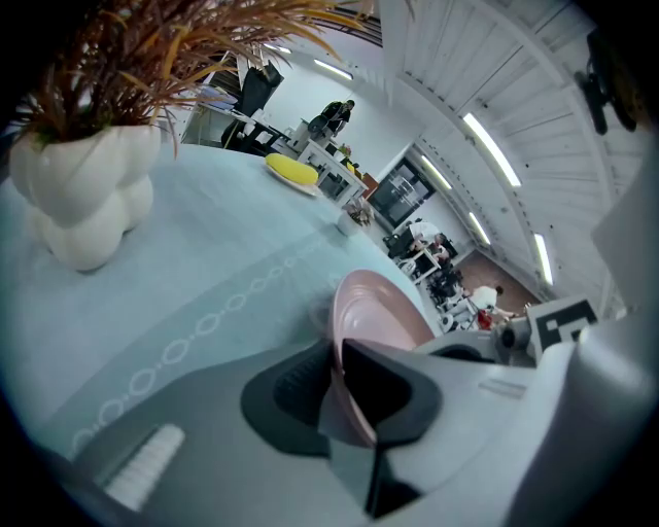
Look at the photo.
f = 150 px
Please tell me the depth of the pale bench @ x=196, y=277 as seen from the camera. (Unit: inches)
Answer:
3.8 inches
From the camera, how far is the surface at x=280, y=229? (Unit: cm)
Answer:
21.1 centimetres
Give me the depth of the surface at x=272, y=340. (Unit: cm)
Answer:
11.0 centimetres
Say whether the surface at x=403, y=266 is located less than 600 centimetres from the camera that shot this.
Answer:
yes
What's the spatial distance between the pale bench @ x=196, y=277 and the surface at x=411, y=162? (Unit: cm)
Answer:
580.0 centimetres
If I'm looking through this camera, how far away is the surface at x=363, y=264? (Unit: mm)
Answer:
333 millimetres
